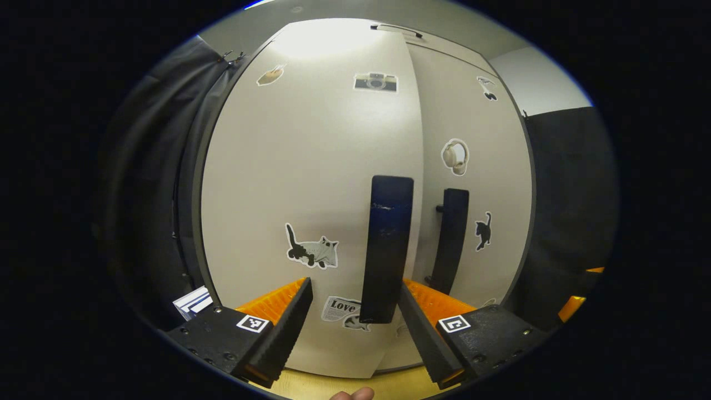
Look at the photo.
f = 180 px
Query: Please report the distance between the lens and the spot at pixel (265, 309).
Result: As far as I can tell, the spot at pixel (265, 309) is 3.3 in from the camera.
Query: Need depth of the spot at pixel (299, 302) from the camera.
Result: The camera is separated from the spot at pixel (299, 302) by 4.2 in.
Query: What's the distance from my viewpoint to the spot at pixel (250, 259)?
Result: The camera sees the spot at pixel (250, 259) at a depth of 5.9 in.
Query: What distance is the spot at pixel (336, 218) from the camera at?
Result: Measured from the camera, the spot at pixel (336, 218) is 5.7 in away.
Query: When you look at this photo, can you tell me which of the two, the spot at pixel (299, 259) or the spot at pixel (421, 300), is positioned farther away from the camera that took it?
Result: Of the spot at pixel (299, 259) and the spot at pixel (421, 300), the one farther from the camera is the spot at pixel (299, 259).
